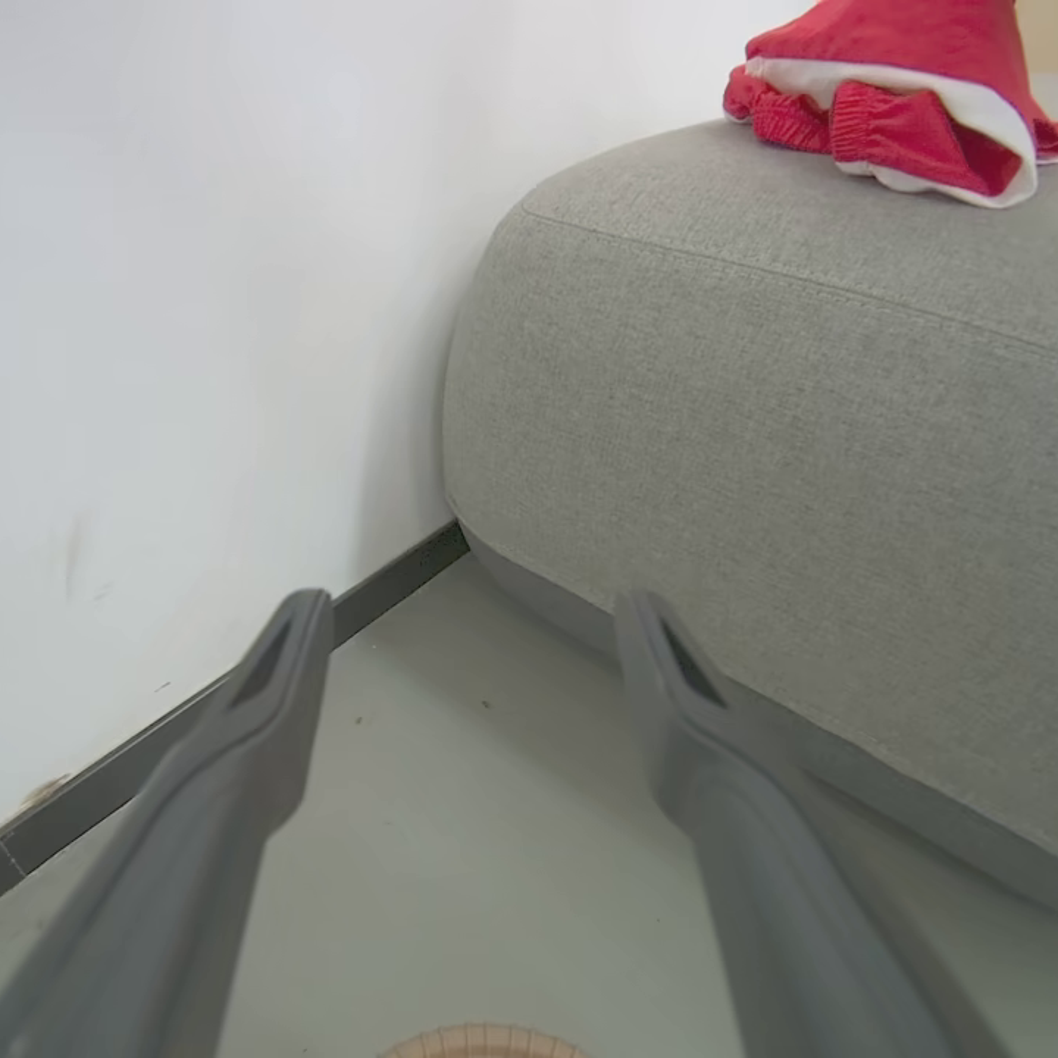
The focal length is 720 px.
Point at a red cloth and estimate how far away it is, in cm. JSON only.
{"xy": [883, 85], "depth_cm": 33.0}
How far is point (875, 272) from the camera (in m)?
0.315
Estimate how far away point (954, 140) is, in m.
0.315
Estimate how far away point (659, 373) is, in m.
0.370
